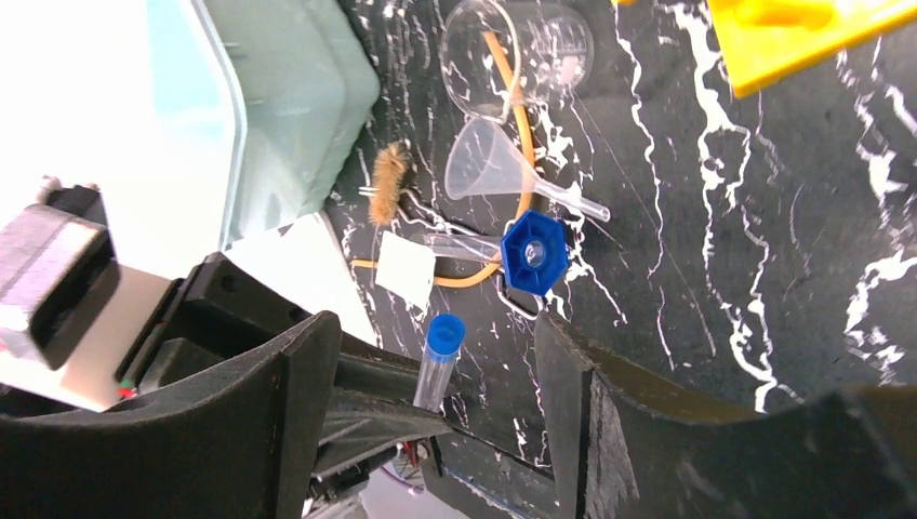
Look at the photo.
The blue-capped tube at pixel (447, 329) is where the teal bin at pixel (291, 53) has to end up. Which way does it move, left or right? right
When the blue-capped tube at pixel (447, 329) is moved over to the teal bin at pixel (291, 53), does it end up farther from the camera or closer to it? farther
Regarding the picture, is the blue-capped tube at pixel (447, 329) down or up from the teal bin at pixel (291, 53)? down
